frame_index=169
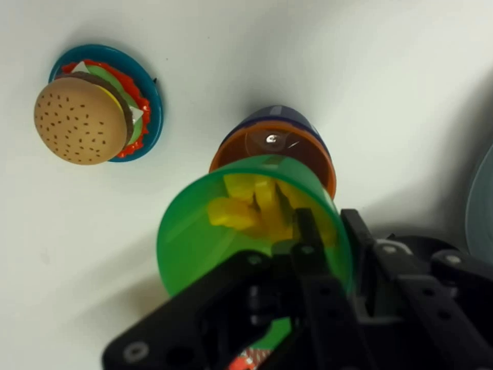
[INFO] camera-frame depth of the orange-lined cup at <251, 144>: 22.5 cm.
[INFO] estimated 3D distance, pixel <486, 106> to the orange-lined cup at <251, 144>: 19.3 cm.
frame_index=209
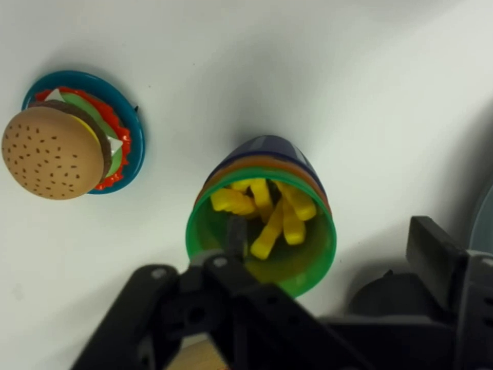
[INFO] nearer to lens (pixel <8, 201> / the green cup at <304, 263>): The green cup at <304, 263>.
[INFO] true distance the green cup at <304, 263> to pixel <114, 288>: 22.7 cm.
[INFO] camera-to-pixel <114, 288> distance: 36.7 cm.
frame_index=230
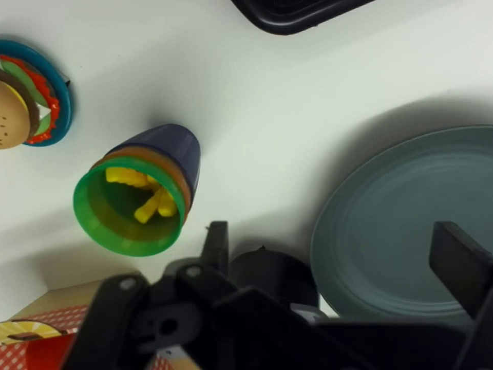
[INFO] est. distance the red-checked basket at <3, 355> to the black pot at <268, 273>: 31.8 cm.
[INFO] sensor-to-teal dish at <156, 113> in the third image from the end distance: 30.9 cm.
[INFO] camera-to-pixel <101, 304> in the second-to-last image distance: 37.8 cm.
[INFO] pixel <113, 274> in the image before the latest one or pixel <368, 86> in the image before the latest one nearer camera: Pixel <368, 86> in the image before the latest one.
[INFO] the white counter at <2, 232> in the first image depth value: 40.5 cm.
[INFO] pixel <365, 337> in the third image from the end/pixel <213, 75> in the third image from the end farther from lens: Pixel <213, 75> in the third image from the end.
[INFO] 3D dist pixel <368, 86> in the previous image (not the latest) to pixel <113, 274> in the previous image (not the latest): 28.1 cm.
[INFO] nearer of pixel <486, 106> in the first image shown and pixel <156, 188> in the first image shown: Pixel <486, 106> in the first image shown.
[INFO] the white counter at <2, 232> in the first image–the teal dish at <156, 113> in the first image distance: 23.4 cm.
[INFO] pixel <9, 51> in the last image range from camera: 32.6 cm.
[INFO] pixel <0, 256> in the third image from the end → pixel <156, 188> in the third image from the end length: 21.3 cm.
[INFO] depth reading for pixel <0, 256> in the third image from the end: 42.3 cm.
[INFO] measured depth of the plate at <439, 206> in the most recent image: 35.0 cm.
